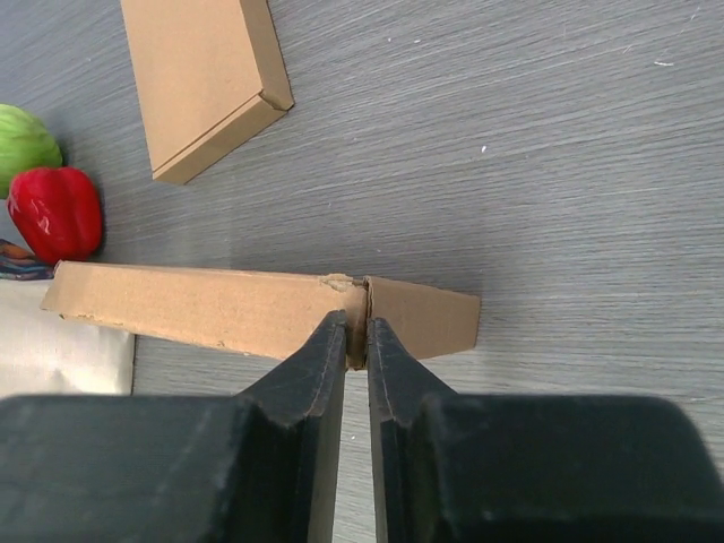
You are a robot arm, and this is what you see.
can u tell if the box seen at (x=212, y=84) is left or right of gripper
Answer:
left
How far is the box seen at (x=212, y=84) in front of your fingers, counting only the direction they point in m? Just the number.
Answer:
0.247
